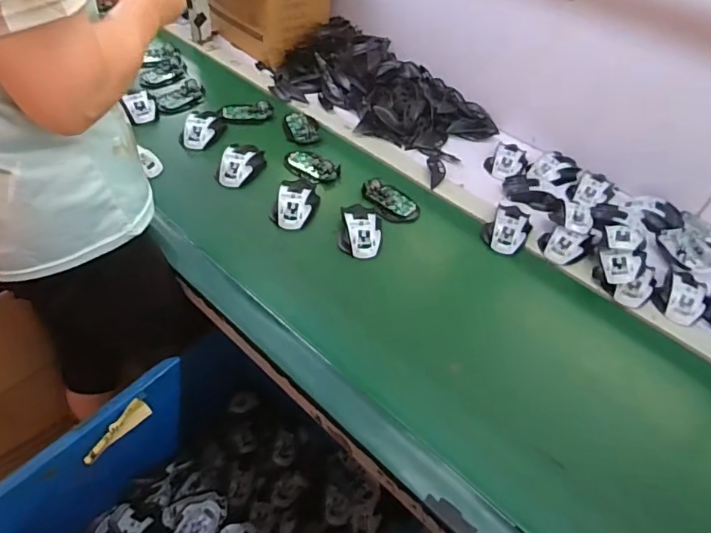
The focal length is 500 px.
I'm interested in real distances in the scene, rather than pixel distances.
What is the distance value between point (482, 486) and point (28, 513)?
0.652m

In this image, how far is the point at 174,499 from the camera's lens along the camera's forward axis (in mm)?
964

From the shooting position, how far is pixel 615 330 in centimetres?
78.8

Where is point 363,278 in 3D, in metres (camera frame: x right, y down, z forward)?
(0.013, 0.019, 0.808)

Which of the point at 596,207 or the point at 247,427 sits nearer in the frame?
the point at 596,207

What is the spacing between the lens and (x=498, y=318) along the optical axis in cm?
79.4

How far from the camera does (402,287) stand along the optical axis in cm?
80.5

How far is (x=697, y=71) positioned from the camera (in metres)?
0.865

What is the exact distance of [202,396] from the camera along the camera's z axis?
41.32 inches

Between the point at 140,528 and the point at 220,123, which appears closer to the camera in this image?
the point at 140,528

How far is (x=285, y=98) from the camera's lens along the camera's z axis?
1.131m

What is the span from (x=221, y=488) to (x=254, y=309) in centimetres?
46.1

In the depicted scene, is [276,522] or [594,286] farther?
[276,522]

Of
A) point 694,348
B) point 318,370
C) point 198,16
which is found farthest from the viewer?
point 198,16

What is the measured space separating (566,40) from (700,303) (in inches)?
21.78

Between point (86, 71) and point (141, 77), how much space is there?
28.60 inches

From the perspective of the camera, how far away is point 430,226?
89.7cm

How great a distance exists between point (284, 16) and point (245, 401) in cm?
87.2

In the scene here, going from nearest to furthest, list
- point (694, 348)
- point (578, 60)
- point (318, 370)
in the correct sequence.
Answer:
point (318, 370) → point (694, 348) → point (578, 60)

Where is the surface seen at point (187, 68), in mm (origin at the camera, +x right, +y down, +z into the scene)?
(-402, -474, 1202)

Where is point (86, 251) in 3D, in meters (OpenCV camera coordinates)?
(-0.332, -0.018, 0.623)

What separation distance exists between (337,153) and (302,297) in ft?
1.251

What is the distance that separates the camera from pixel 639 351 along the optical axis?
0.766 meters
